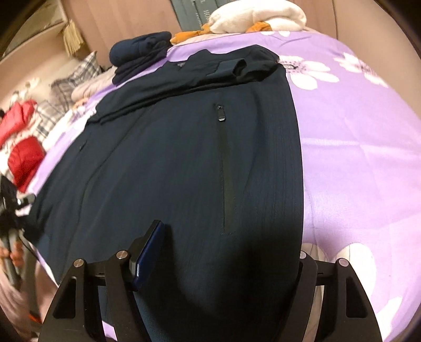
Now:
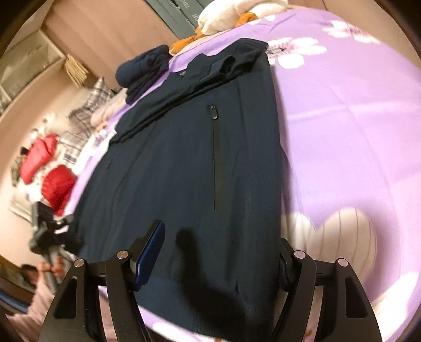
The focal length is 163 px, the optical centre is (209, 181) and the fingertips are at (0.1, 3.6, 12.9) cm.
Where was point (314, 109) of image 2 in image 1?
[328, 138]
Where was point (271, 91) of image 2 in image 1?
[291, 107]
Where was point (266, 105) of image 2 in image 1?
[286, 121]
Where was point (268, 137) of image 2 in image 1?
[290, 156]
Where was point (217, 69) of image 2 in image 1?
[229, 69]
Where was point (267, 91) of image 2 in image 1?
[286, 107]
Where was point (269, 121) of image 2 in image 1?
[290, 139]
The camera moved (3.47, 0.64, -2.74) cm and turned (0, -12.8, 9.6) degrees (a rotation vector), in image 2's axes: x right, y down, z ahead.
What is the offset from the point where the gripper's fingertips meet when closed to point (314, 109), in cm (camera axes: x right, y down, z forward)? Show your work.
In image 1: (328, 138)
Lens distortion: too large to triangulate
Depth by eye ≈ 13.2 cm
Right of the camera ≈ 10.9 cm
Down from the camera ≈ -7.5 cm
Offset = (right, down, depth) − fingertips = (10.9, -7.5, 13.2) − (0.1, 3.6, 12.9) = (10.8, -11.1, 0.3) cm
Between the fingers? no
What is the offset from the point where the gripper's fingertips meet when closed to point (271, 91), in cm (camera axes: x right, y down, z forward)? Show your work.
In image 1: (291, 107)
Lens distortion: noticeable, but triangulation still works here
With the camera's turn undone = (291, 107) rotated by (0, 12.8, -9.6) degrees = (326, 78)
Parallax in x = 326 − 271 = 55 px
Pixels from centre = 326 − 209 = 117 px
Depth = (focal length × move right − pixels from centre × move ahead) ÷ parallax = (163 × 3.47 − 117 × (-2.74)) ÷ 55 = (565.61 − (-320.58)) ÷ 55 = 886.19 ÷ 55 = 16.1 cm
Right of the camera ≈ 7.3 cm
Down from the camera ≈ -10.6 cm
Offset = (right, down, depth) − fingertips = (7.3, -10.6, 16.1) − (0.1, 3.6, 12.9) = (7.2, -14.2, 3.2) cm
Between the fingers? no
